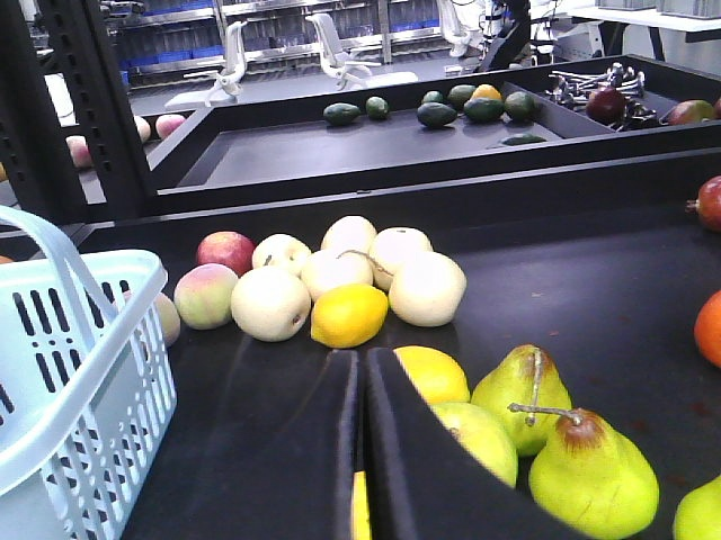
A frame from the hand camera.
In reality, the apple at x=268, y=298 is 8.4 cm wide.
